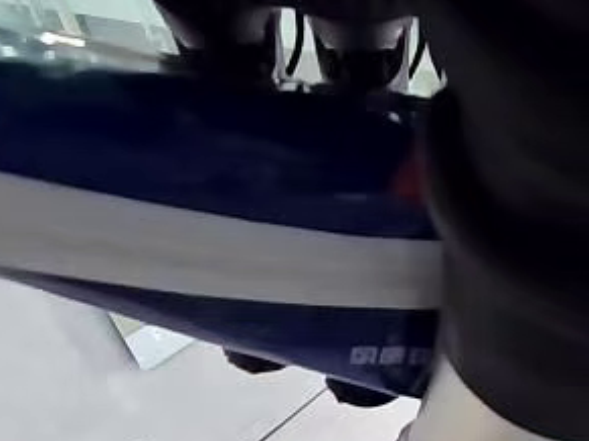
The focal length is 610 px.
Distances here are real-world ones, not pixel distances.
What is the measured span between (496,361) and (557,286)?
0.01 meters

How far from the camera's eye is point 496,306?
62 mm

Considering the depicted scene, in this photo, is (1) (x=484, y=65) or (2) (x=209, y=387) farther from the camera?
(2) (x=209, y=387)

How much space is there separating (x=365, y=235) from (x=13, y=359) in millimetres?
608

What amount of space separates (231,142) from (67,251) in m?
0.03

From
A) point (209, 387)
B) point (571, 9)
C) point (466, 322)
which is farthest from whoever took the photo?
point (209, 387)

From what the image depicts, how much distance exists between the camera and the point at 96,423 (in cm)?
68.8

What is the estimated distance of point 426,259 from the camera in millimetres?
85

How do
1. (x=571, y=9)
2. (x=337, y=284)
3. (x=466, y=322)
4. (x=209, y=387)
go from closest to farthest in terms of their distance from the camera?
(x=571, y=9)
(x=466, y=322)
(x=337, y=284)
(x=209, y=387)

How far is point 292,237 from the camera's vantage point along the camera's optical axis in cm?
8.9

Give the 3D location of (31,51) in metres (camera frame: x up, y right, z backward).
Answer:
(0.022, -0.034, -0.096)

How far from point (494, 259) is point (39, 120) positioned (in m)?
0.06

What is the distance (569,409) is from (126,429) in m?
0.71

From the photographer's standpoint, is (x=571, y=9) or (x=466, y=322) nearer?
(x=571, y=9)

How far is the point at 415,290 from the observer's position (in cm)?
8.8

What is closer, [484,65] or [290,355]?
[484,65]

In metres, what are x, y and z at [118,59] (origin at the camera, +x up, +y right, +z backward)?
(0.022, -0.023, -0.097)

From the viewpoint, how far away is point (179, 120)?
9.0cm

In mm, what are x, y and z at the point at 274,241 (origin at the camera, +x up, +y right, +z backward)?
(-3, -3, -89)

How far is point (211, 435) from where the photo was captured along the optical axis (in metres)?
0.79

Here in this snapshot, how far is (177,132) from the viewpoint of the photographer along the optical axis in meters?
0.09

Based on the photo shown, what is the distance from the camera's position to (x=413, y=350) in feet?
0.30
